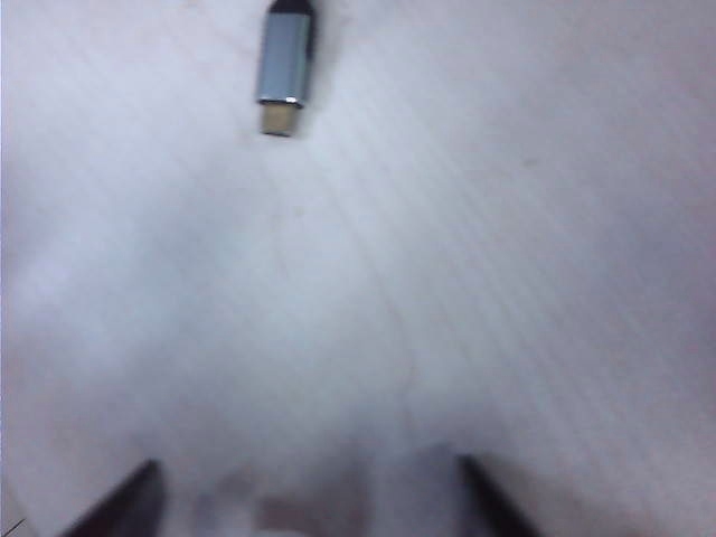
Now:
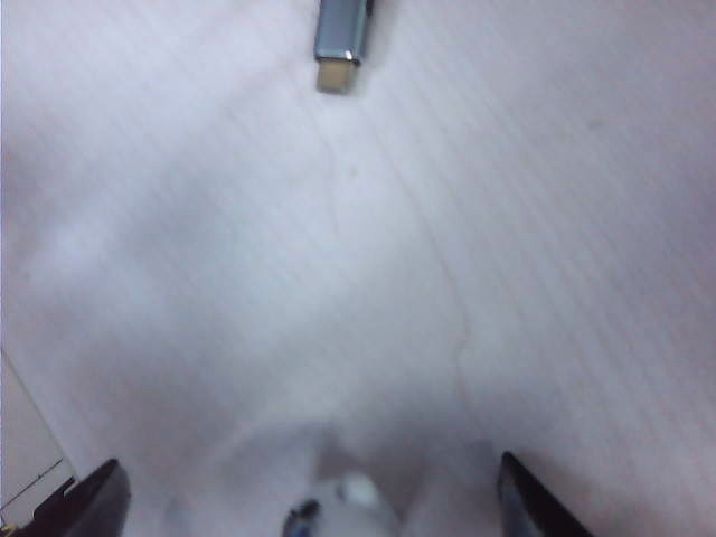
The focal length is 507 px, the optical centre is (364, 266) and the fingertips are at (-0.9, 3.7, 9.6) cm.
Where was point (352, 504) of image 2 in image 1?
out of view
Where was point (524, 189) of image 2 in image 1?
[464, 226]
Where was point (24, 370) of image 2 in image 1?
out of view
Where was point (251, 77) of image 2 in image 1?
[197, 120]
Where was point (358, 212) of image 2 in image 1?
[305, 251]
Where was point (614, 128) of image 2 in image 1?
[549, 164]
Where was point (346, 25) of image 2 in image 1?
[287, 69]
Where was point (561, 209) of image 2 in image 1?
[500, 246]
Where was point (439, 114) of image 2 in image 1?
[381, 155]
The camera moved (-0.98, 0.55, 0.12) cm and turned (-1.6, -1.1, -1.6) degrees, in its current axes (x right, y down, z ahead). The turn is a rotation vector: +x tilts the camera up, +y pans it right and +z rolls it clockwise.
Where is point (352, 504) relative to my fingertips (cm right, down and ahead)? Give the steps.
In image 1: out of view, so can't triangulate
Depth: about 10.8 cm
Right of the camera = (x - centre x) * depth / focal length = (352 - 364) * 10.8 / 507 = -0.3 cm
Down from the camera = (y - centre y) * depth / focal length = (504 - 266) * 10.8 / 507 = 5.1 cm
Offset = (right, down, depth) - fingertips = (-0.3, 5.1, 10.8) - (-0.9, 3.7, 9.6) = (0.6, 1.4, 1.2) cm
Between the fingers? maybe
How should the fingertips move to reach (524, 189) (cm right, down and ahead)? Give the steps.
In image 1: (464, 226)
Lens distortion: small
With the camera's turn undone = (464, 226) rotated by (1.6, 1.1, 1.6) degrees = (476, 214)
Shift in x = 476 - 524 = -48 px
Pixels from centre = 476 - 364 = 112 px
Depth = (focal length * move right - pixels from centre * move ahead) / shift = (507 * (-0.98) - 112 * 0.12) / (-48) = (-496.86 - 13.44) / (-48) = -510.3 / (-48) = 10.6 cm
Right of the camera = (x - centre x) * depth / focal length = (524 - 364) * 10.6 / 507 = 3.3 cm
Down from the camera = (y - centre y) * depth / focal length = (189 - 266) * 10.6 / 507 = -1.6 cm
Offset = (right, down, depth) - fingertips = (3.3, -1.6, 10.6) - (-0.9, 3.7, 9.6) = (4.2, -5.3, 1.0) cm
Between the fingers? no
